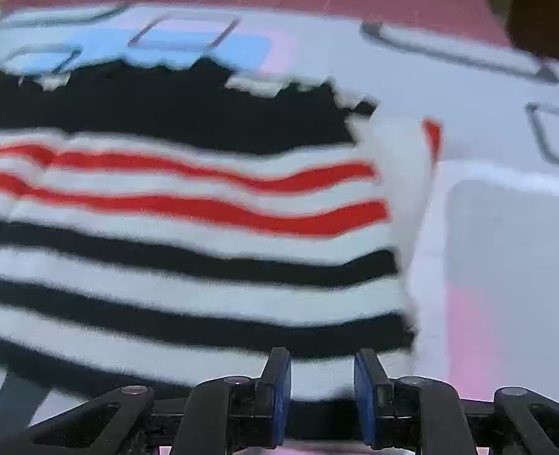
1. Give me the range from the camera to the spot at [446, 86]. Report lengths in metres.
~0.390 metres
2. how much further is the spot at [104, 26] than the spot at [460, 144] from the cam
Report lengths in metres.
~0.174 metres
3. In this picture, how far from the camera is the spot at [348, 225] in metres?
~0.226 metres
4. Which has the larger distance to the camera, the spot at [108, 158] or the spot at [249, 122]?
The spot at [249, 122]
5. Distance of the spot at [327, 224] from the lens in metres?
~0.228 metres
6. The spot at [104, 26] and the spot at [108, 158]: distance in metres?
~0.316 metres
